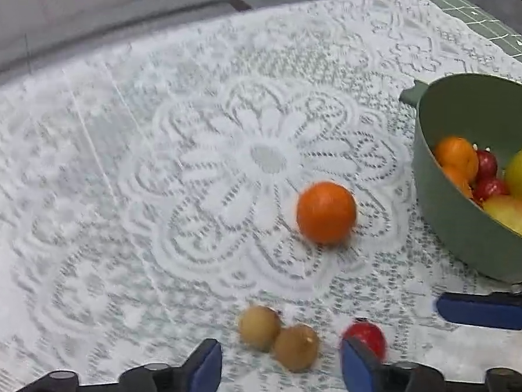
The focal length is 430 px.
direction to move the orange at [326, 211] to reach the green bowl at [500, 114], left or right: right
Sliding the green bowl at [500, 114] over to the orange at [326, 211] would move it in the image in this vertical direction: down.
